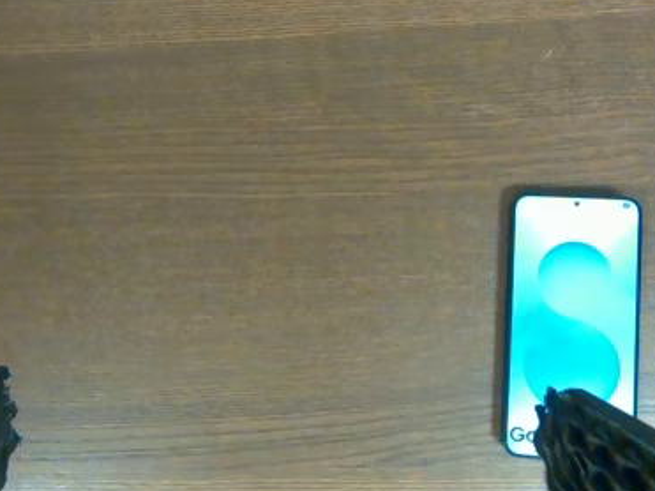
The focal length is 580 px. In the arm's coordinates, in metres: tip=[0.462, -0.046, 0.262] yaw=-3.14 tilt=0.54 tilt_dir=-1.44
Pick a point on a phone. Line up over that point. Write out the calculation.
Phone: at (574, 234)
Going straight down, the gripper lands at: (317, 298)
Error right in the picture ~ 0.155 m
Error up in the picture ~ 0.043 m
Picture right, in the arm's axes = (cos(yaw), sin(yaw)) = (cos(-3.14), sin(-3.14)) = (-1.000, -0.002)
Picture up, in the arm's axes = (-sin(yaw), cos(yaw)) = (0.002, -1.000)
Move = error right * picture right + error up * picture up = 0.155 * (-1.000, -0.002) + 0.043 * (0.002, -1.000) = (-0.155, -0.043) m
Target = tip + move = (0.462, -0.046) + (-0.155, -0.043) = (0.307, -0.089) m
Distance to move = sqrt((-0.155)**2 + (-0.043)**2) = 0.161 m
Lined up to begin with (within 0.02 m)? 0.161 >= 0.02, so no
